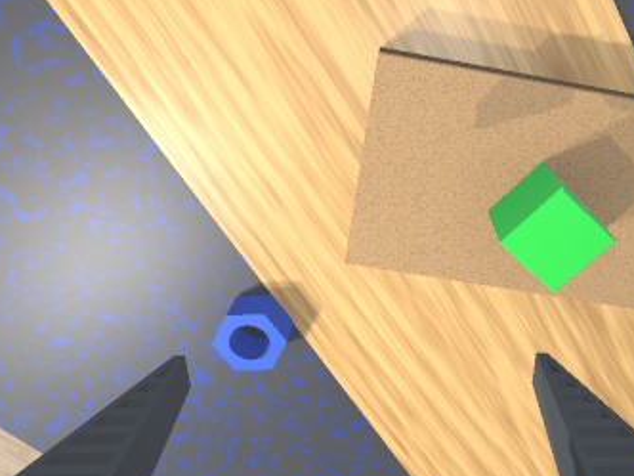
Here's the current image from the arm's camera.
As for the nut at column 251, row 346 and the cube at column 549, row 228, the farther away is the nut.
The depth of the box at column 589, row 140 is twenty-four centimetres.
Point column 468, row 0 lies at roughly twenty-four centimetres from the camera.
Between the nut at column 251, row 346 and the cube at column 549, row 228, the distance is twenty centimetres.
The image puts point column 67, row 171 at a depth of thirty-two centimetres.
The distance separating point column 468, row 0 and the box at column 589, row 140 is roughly nine centimetres.
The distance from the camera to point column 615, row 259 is twenty-seven centimetres.
